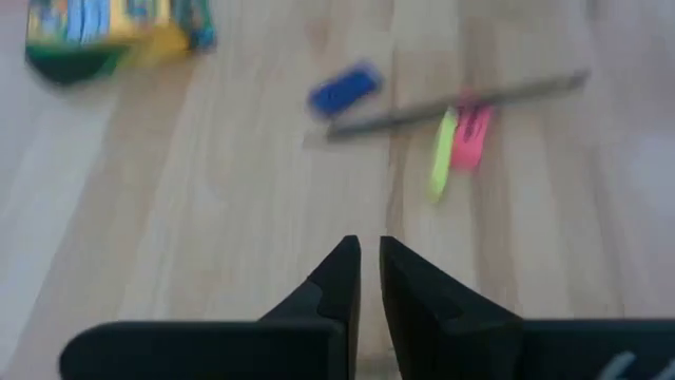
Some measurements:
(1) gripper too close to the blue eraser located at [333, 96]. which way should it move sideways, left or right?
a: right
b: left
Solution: a
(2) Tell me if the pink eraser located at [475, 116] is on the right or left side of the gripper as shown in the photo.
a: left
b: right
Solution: b
